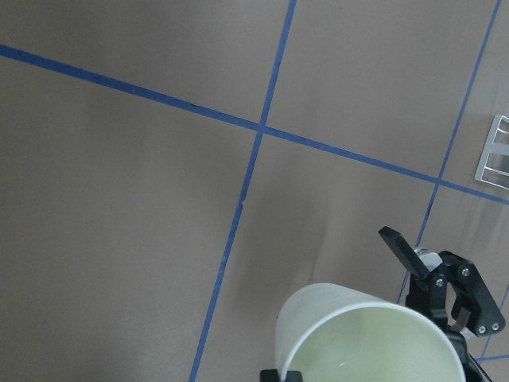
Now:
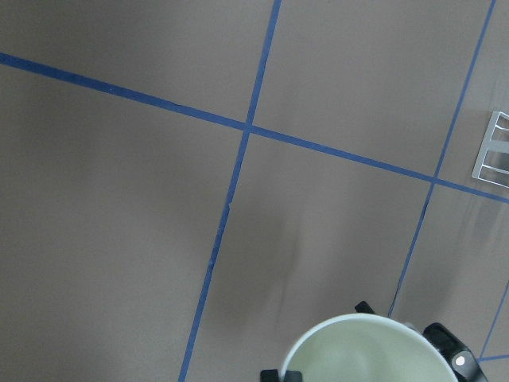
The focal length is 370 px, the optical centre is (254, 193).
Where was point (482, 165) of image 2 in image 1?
[484, 168]
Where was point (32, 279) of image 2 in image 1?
[54, 272]
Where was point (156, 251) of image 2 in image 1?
[172, 247]
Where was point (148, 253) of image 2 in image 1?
[164, 248]
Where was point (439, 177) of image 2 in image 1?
[443, 178]
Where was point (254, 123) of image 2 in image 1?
[267, 124]
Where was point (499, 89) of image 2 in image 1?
[501, 94]
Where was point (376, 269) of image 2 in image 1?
[381, 268]
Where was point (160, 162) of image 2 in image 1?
[177, 161]
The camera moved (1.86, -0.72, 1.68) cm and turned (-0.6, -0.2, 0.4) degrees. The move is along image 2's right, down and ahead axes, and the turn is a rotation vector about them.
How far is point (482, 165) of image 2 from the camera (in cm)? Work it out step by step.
In image 1: (484, 168)
Lens distortion: small
With the camera's turn undone = (484, 168) rotated by (0.6, 0.2, -0.4) degrees = (486, 162)
Shift in x = 486 - 482 = 4 px, too small to triangulate
Depth ≈ 71.7 cm
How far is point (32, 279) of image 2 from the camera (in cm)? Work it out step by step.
In image 1: (54, 272)
Lens distortion: small
With the camera's turn undone = (54, 272) rotated by (0.6, 0.2, -0.4) degrees = (57, 269)
Shift in x = 57 - 32 = 25 px
Pixels from centre = 57 - 254 = -197 px
Depth = (focal length × move right - pixels from centre × move ahead) / shift = (370 × 1.86 - (-197) × 1.68) / 25 = (688.2 - (-330.96)) / 25 = 1019.16 / 25 = 40.8 cm
